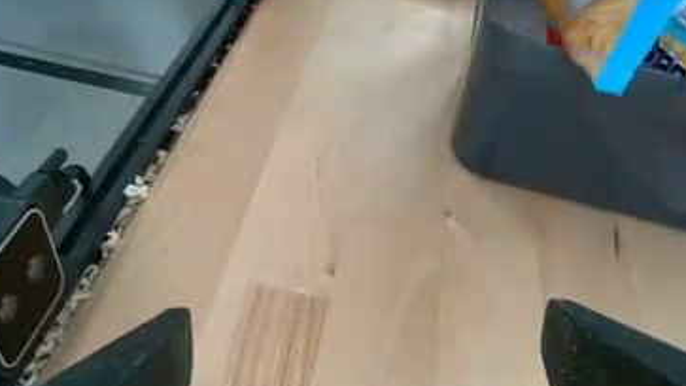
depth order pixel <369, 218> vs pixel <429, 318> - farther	pixel <369, 218>
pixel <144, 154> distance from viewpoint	30.9 centimeters
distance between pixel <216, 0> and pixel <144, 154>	18.7 centimeters
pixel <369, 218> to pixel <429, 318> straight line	6.4 centimeters
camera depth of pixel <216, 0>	45.3 centimeters
